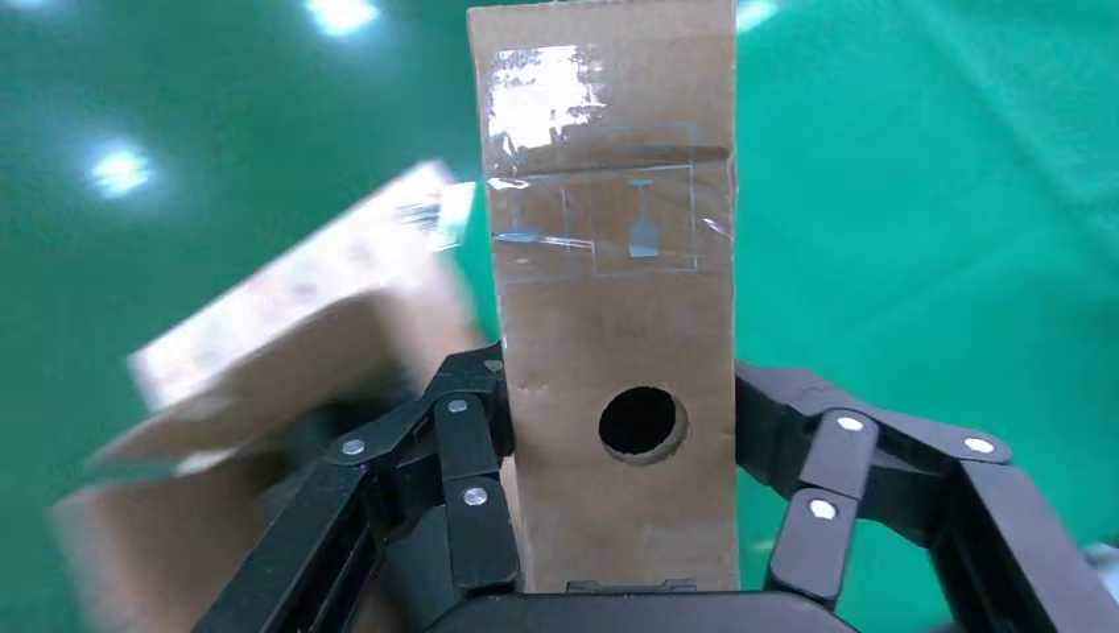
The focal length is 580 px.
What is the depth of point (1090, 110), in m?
0.537
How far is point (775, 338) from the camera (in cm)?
56.7
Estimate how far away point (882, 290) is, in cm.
55.5
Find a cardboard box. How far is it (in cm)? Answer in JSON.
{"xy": [161, 528], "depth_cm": 46.8}
